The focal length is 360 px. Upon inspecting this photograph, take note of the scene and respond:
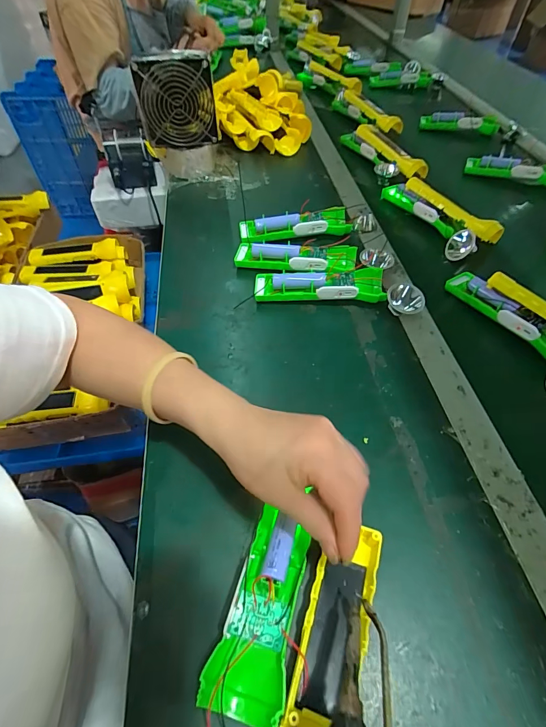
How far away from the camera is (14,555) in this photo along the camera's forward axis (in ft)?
0.628

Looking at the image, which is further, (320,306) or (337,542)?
(320,306)

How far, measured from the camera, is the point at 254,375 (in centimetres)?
39.8

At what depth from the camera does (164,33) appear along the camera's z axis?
1.012 m

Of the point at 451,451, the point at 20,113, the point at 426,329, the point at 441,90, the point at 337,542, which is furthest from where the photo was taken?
the point at 20,113

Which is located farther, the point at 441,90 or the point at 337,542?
the point at 441,90

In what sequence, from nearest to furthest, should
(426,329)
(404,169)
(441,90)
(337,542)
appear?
(337,542), (426,329), (404,169), (441,90)

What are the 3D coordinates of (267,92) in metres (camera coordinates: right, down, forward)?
(-0.011, -0.562, 0.745)

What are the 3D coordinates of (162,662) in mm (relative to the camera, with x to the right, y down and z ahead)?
(-75, 205, 246)

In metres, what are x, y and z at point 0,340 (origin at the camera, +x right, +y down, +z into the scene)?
(-0.175, -0.015, 0.231)

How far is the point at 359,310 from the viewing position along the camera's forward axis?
0.457 m

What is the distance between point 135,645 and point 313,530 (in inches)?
5.90

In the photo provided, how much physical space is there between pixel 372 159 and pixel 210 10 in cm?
103.5

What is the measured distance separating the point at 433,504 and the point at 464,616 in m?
0.079

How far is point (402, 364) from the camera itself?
40.4cm

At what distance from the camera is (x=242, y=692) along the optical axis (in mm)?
236

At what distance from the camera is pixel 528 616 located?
263mm

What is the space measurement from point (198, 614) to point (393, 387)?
27.2 cm

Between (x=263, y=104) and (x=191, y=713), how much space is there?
93.2 cm

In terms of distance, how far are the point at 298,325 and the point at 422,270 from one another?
27.2 cm

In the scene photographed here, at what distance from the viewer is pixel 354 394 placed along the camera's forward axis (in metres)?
0.379

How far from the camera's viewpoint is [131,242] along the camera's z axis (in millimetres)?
742

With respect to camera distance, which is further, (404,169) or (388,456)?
(404,169)
